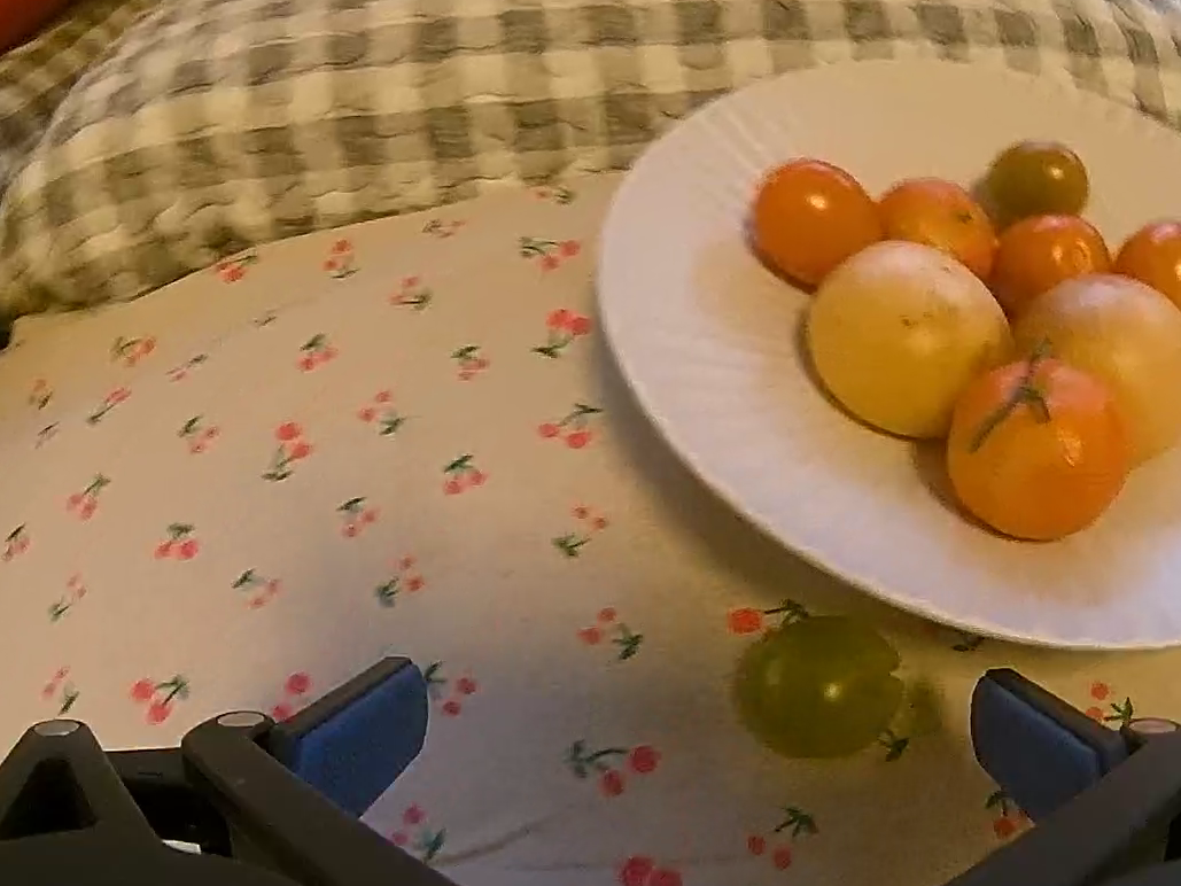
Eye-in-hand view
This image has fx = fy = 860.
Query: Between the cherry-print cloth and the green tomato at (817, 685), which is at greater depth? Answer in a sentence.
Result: Of the cherry-print cloth and the green tomato at (817, 685), the more distant from the viewpoint is the cherry-print cloth.
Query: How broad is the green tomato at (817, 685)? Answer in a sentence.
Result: The green tomato at (817, 685) is approximately 3.4 cm in width.
